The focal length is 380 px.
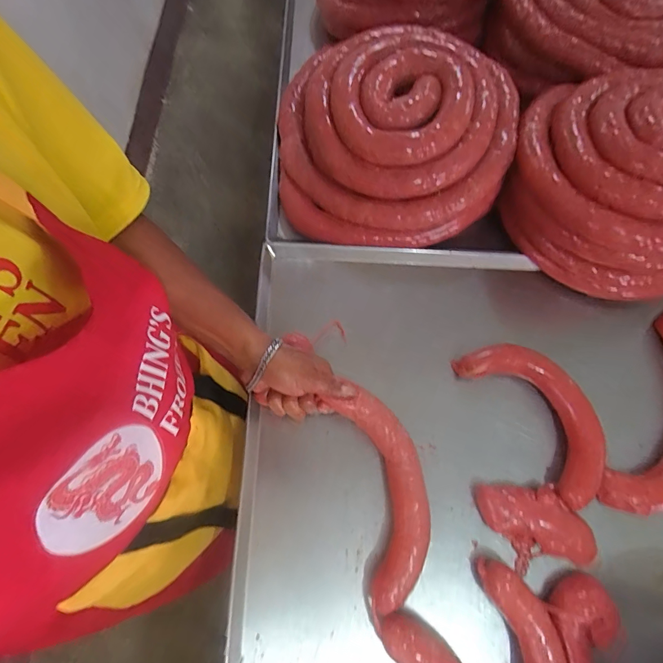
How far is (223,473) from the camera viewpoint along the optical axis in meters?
0.474

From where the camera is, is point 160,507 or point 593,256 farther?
point 593,256

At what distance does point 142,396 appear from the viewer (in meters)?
0.279

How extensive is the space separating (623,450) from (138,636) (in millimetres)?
1295

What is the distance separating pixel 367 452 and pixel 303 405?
0.100 meters

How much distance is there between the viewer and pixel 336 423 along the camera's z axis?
468 millimetres

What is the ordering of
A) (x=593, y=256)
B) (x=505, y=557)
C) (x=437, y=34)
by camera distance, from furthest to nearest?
(x=437, y=34) > (x=593, y=256) > (x=505, y=557)

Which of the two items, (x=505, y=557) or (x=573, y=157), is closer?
(x=505, y=557)

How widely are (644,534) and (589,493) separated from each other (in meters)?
0.097

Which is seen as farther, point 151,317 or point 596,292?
point 596,292

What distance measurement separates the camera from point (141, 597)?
0.444 m

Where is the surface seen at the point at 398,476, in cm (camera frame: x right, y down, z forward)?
(7.6, 16.5, 42.8)

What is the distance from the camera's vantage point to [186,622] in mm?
1088

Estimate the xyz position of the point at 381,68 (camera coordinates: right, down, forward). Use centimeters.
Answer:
(6.6, -35.0, 50.2)

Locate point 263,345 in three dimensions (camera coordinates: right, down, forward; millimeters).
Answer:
(-75, 16, 411)

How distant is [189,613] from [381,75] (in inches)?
54.72

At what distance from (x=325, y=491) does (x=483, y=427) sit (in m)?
0.213

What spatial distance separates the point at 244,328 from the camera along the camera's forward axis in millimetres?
407

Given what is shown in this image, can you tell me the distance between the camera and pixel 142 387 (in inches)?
11.19

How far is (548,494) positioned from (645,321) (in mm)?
281

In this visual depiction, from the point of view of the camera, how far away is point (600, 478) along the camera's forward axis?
44.4 centimetres

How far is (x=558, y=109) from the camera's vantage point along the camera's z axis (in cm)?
50.1

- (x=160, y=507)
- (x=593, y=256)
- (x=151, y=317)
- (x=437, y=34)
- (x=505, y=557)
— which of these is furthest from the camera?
(x=437, y=34)
